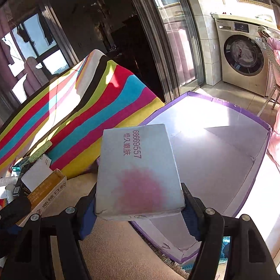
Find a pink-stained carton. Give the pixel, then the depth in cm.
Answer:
[138, 170], 10.7 cm

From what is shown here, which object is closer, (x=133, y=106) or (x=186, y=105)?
(x=133, y=106)

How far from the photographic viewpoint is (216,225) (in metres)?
0.054

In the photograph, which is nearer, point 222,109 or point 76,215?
point 76,215

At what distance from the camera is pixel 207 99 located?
0.298 meters

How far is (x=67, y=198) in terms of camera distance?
16.5cm

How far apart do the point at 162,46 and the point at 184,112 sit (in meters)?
0.882

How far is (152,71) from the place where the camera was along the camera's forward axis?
3.671 ft

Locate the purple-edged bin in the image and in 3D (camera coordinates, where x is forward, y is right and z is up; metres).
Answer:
[217,138], at (0.331, 0.220, 0.008)

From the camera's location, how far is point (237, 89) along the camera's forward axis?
117.7cm

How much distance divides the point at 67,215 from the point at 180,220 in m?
0.208

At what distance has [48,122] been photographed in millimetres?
444

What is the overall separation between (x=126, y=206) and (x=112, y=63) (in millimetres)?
397

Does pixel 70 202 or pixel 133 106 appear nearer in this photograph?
pixel 70 202

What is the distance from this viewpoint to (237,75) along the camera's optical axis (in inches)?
42.89

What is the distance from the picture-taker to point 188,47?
1140 mm

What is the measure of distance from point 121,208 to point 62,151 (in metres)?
0.238

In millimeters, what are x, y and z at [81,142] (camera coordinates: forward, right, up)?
(260, -121, -4)

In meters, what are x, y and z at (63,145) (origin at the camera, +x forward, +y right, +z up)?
(0.278, -0.180, -0.011)
